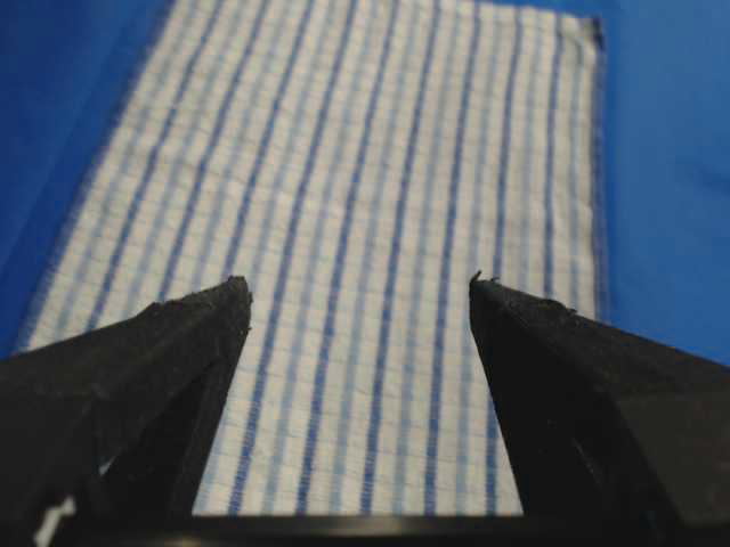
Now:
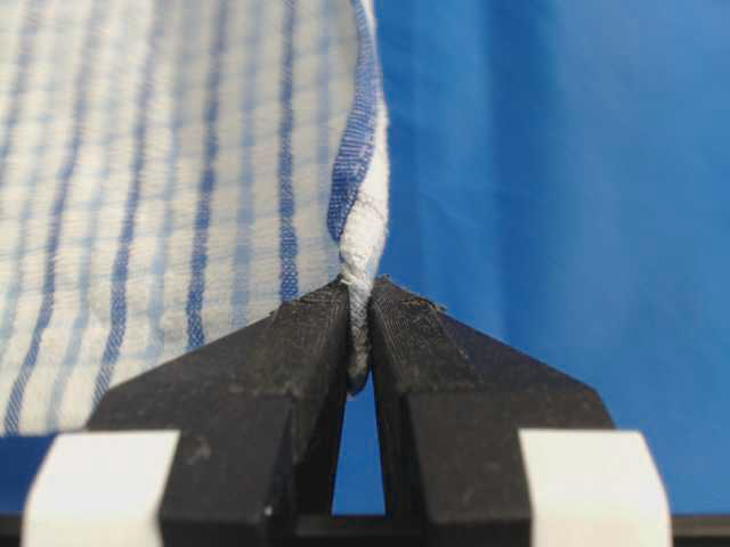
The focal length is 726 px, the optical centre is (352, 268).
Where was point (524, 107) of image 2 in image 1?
hidden
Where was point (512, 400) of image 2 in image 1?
on the gripper
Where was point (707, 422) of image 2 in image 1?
out of view
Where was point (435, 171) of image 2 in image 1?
hidden
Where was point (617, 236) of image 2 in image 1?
hidden
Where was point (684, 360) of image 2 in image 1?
out of view
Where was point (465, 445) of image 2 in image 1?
on the gripper
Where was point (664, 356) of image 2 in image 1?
out of view
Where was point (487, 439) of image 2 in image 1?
on the gripper
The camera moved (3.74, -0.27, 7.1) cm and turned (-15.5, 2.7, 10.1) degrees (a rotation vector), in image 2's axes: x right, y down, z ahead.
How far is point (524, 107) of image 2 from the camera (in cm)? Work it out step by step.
Same point in image 1: hidden, so can't triangulate
Depth by eye ≈ 26.6 cm
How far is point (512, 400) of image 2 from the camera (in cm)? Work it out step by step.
Same point in image 1: it moves with the camera, so can't triangulate
Depth by eye ≈ 8.3 cm
